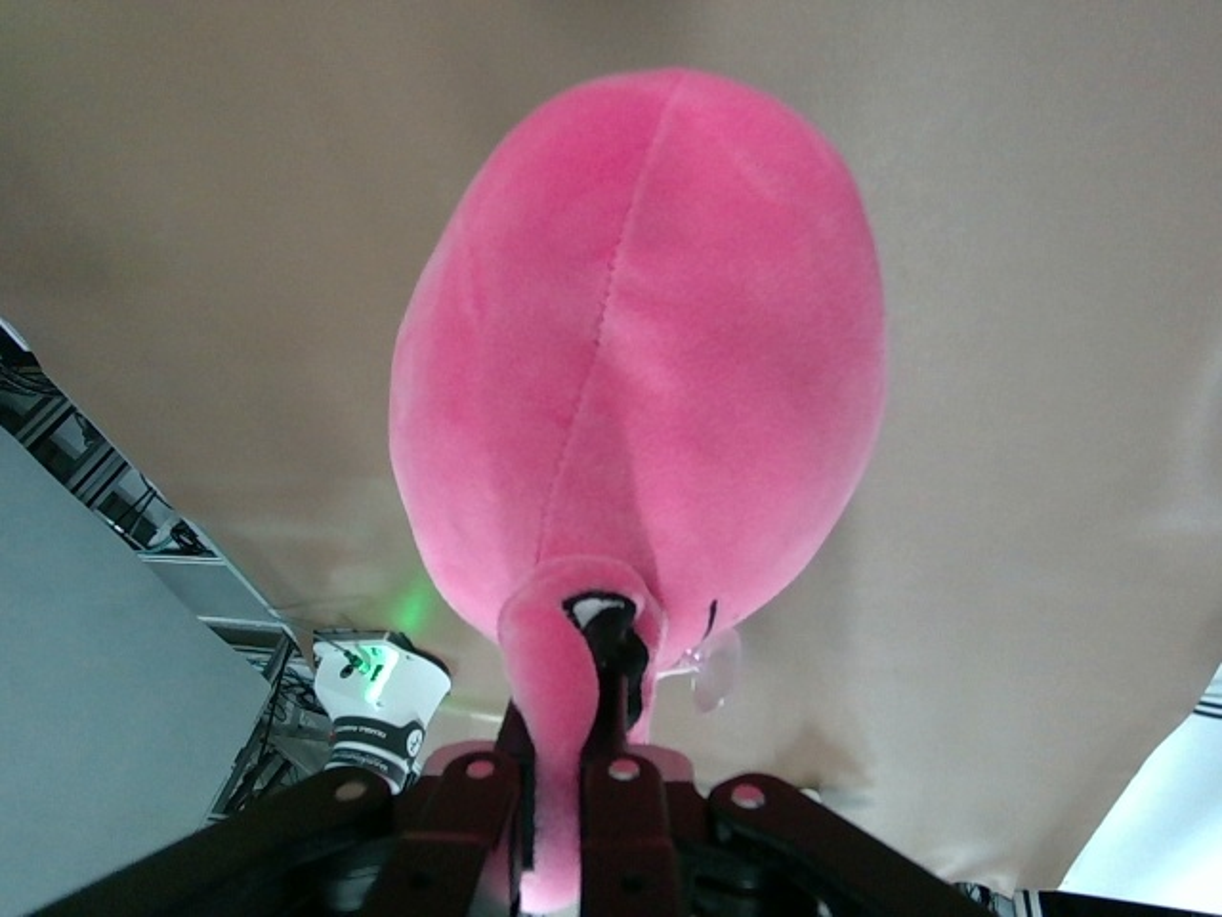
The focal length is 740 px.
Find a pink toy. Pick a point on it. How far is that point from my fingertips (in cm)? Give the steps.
Where the fingertips would meet: at (569, 746), depth ≈ 16.4 cm
Pink toy: at (638, 377), depth ≈ 16.3 cm
Forward = object depth - fingertip depth = 16.3 - 16.4 = -0.1 cm
Right of the fingertips ≈ 1.5 cm
Down from the fingertips ≈ -8.2 cm
Straight-line distance = sqrt(forward^2 + right^2 + down^2) = sqrt((-0.1)^2 + 1.5^2 + (-8.2)^2) = 8.3 cm
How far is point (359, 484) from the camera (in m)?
0.81
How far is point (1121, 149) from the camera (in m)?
0.42
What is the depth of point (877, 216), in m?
0.47
